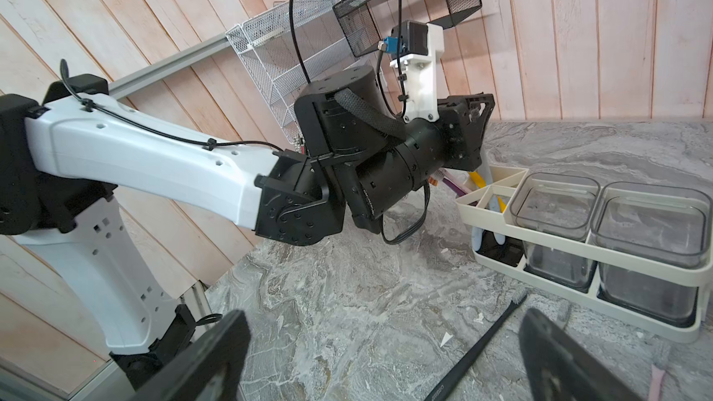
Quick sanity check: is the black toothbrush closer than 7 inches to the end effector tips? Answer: Nope
